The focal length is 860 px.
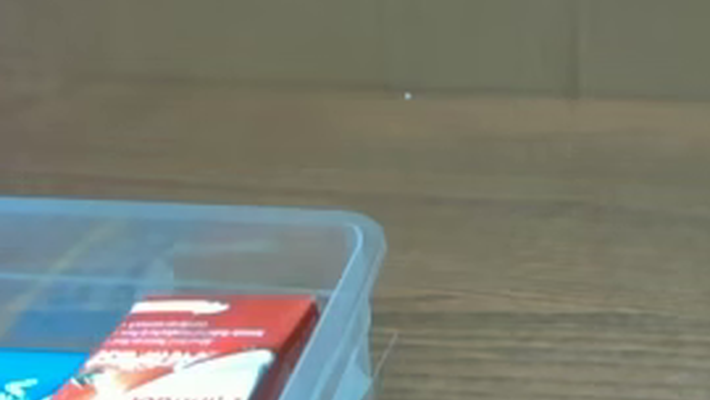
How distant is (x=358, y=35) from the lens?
2.184 ft

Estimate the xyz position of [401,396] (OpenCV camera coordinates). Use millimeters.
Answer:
(21, 84, 372)

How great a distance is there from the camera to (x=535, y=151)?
553mm

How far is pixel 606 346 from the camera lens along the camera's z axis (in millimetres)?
377

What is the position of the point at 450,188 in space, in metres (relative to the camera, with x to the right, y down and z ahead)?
(0.061, -0.007, 0.525)

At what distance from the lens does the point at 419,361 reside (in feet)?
1.27

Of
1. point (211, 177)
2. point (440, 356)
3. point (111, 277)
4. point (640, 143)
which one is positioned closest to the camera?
point (111, 277)

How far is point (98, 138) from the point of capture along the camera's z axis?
0.66 meters

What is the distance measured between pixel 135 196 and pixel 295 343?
0.989 feet

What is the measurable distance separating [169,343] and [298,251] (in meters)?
0.05

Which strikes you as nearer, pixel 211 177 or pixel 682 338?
pixel 682 338

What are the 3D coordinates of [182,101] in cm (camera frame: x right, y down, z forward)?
(-13.1, -7.9, 70.4)

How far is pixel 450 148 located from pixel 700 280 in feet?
0.69

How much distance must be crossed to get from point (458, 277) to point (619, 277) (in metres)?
0.08

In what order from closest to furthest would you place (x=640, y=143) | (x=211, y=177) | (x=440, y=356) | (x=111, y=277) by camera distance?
(x=111, y=277), (x=440, y=356), (x=640, y=143), (x=211, y=177)

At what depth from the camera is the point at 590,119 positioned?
58.3 centimetres

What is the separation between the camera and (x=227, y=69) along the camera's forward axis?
72.7 centimetres

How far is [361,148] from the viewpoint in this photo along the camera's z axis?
1.939ft

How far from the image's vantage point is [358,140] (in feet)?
1.97

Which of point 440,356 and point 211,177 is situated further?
point 211,177

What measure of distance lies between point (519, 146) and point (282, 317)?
30.0 cm

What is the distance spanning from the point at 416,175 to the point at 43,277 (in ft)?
0.81
